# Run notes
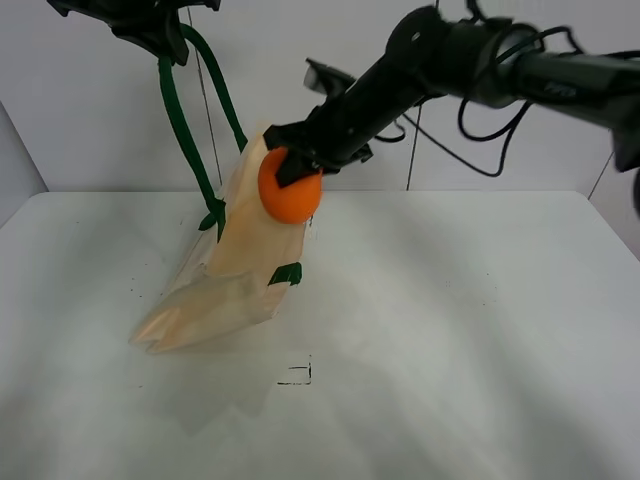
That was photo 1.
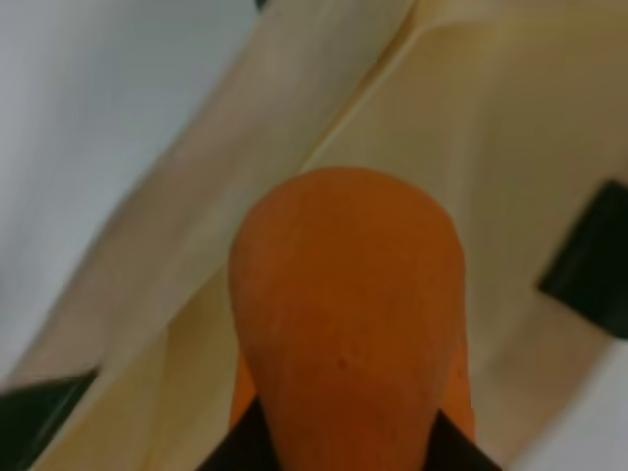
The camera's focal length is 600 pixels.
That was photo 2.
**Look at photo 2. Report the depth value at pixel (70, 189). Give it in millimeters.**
376

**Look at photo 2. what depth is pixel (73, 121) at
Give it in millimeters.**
366

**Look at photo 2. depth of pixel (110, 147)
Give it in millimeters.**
371

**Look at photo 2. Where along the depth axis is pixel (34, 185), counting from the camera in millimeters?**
373

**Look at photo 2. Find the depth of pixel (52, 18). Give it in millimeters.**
349

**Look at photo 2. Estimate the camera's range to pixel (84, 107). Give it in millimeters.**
365

